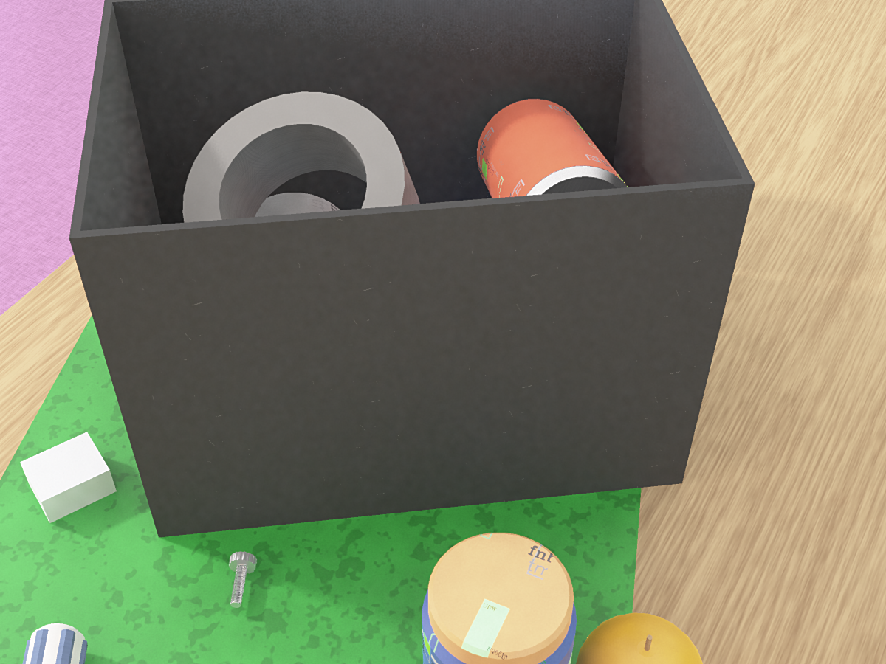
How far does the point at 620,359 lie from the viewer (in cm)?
59.3

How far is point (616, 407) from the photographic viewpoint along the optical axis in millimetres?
620

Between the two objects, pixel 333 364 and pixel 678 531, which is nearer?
pixel 333 364

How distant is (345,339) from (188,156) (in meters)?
0.215

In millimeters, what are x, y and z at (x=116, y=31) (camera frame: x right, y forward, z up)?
(-178, 634, 164)

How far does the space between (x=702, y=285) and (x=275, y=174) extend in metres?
0.233

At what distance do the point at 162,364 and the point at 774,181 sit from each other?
0.517 metres

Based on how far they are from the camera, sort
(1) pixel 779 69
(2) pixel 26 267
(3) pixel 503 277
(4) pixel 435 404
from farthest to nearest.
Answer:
(2) pixel 26 267, (1) pixel 779 69, (4) pixel 435 404, (3) pixel 503 277

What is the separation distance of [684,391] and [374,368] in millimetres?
168

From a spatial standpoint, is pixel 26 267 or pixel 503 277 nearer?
pixel 503 277

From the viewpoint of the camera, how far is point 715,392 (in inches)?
28.61

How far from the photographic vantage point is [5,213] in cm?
180.2

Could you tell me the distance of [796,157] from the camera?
0.897m

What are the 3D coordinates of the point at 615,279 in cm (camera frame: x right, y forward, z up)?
(8.2, 55.2, 2.5)

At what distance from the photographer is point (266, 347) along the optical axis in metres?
0.554

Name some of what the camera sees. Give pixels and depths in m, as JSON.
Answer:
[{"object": "block", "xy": [69, 476], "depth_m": 0.654}]

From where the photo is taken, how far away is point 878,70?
38.66 inches

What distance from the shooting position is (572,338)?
577 mm
